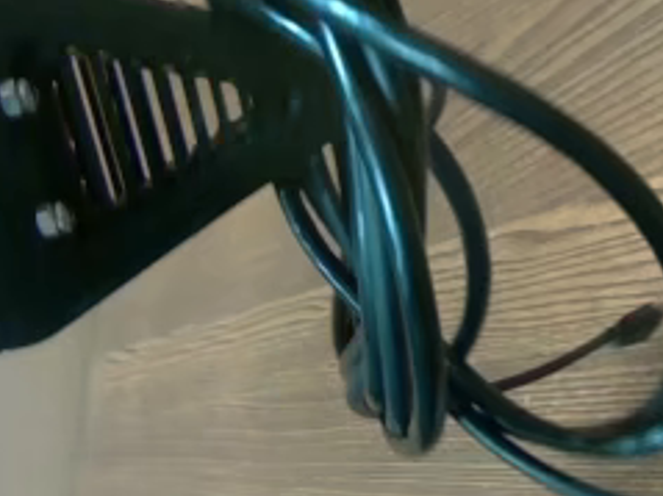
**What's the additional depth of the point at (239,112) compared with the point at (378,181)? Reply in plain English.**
The point at (239,112) sits deeper in the scene than the point at (378,181), by 0.054 meters.

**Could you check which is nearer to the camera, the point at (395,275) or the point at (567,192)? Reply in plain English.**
In the comparison between the point at (395,275) and the point at (567,192), the closer to the camera is the point at (395,275).

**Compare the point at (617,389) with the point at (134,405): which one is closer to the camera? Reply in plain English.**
In the comparison between the point at (617,389) and the point at (134,405), the closer to the camera is the point at (617,389).

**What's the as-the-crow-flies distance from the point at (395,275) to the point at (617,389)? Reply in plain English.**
The vector from the point at (395,275) to the point at (617,389) has a length of 0.280 meters.

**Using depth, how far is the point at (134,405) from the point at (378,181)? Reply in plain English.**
Straight-line distance, the point at (134,405) to the point at (378,181): 0.812 meters.

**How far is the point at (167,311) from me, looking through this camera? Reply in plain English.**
Relative to the camera, the point at (167,311) sits at a depth of 0.880 meters.

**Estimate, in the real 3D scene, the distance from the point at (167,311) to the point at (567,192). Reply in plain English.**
The Euclidean distance from the point at (167,311) to the point at (567,192) measures 0.522 meters.

